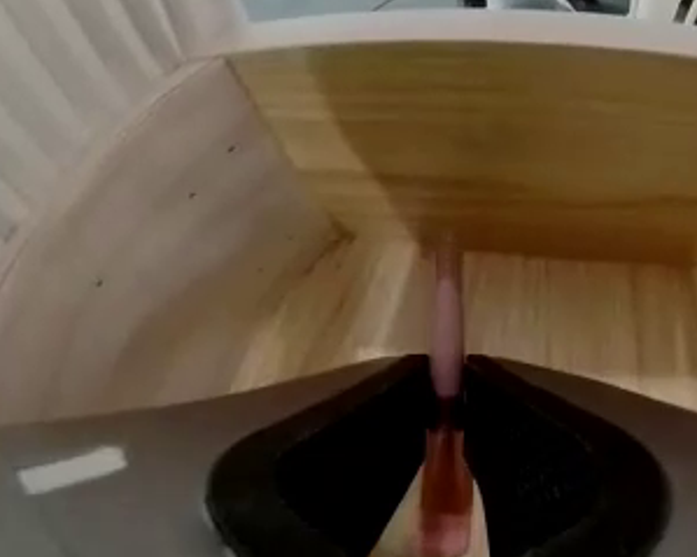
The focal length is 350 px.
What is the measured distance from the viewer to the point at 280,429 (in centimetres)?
7.0

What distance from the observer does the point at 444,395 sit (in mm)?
109

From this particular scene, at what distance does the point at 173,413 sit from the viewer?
74 millimetres

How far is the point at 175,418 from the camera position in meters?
0.073

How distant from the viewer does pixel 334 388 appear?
92 millimetres
